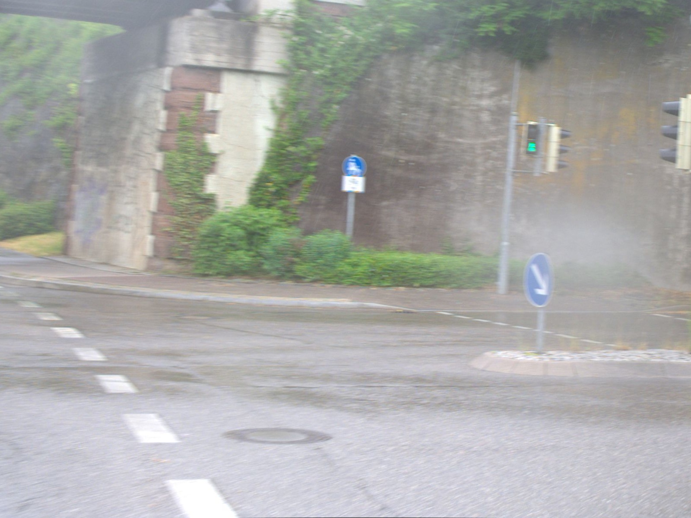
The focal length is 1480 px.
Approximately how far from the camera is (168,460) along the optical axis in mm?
9787

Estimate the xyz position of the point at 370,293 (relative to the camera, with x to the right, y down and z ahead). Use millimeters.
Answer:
(467, 649, 27946)

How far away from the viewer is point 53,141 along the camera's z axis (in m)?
48.1

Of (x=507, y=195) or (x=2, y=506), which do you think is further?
(x=507, y=195)

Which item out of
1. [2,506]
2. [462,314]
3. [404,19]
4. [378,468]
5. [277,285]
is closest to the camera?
[2,506]

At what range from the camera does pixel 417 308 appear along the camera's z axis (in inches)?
1012

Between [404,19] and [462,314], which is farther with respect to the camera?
[404,19]

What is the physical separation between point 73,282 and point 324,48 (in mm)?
7375

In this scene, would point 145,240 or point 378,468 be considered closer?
point 378,468

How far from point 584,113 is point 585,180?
4.39ft

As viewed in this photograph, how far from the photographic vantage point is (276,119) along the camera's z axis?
31.8m

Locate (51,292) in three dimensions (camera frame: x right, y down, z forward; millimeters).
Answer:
(-5751, 648, 29003)

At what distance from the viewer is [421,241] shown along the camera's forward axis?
3005 cm

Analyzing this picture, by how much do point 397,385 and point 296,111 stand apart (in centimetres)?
1804

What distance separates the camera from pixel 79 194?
45862 mm

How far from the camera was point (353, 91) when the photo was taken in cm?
3117

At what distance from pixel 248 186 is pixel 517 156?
5892 millimetres

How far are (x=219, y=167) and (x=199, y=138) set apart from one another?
74 centimetres

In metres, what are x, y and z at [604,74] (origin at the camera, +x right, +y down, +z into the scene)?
(5.14, -3.64, 29.29)

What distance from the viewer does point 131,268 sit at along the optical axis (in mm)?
33107

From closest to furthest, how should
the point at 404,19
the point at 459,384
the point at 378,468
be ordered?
the point at 378,468
the point at 459,384
the point at 404,19

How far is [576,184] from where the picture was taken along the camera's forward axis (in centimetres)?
2908

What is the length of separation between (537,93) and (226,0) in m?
7.30
